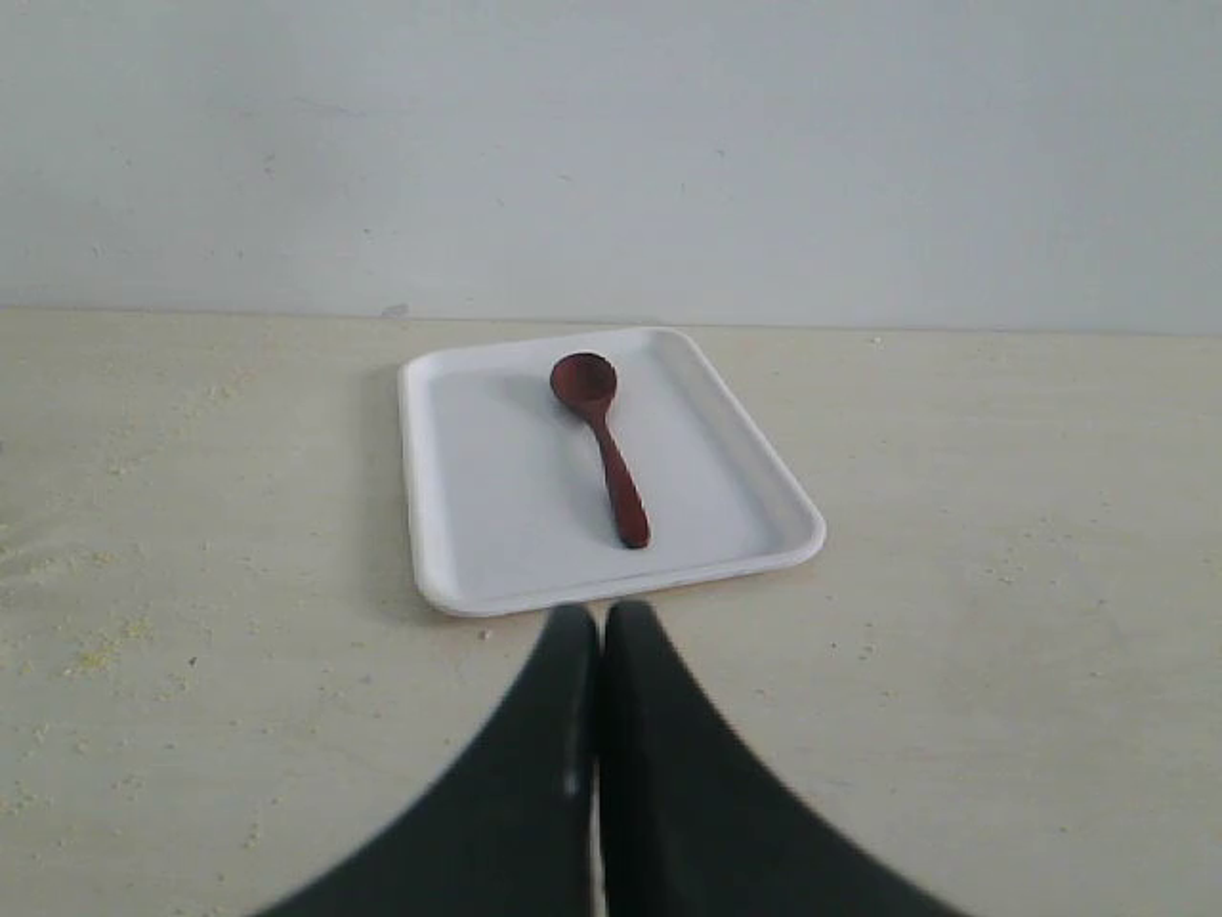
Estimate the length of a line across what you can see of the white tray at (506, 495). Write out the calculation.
True span ≈ 19.6 cm
Edges: (409, 490), (767, 444)
Apparent span = √((767 − 409)² + (490 − 444)²) = 361 px
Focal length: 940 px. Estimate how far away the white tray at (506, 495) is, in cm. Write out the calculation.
Distance = focal length × true span / apparent span = 940 × 19.6 / 361 = 51.0 cm
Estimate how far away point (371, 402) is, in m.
0.59
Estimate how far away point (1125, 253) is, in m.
0.63
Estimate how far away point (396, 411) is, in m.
0.58
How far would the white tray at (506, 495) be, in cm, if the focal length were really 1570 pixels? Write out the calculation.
Distance = focal length × true span / apparent span = 1570 × 19.6 / 361 = 85.2 cm
